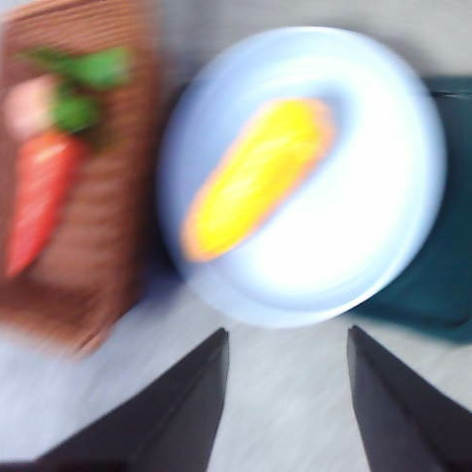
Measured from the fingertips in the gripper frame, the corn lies 0.019 metres left, 0.005 metres up and 0.172 metres forward.
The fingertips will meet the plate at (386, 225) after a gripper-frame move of 0.063 metres right, 0.024 metres down and 0.159 metres forward.
